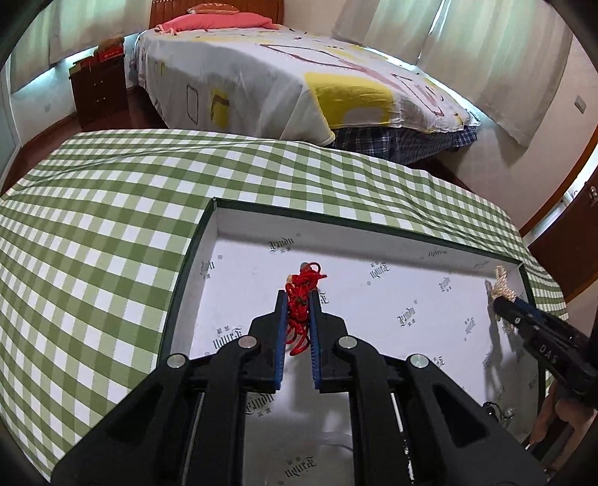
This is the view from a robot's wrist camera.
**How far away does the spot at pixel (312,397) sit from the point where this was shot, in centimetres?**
11.2 cm.

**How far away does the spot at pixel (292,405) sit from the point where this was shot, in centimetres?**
10.8 cm.

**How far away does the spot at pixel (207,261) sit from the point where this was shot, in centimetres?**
14.1 cm.

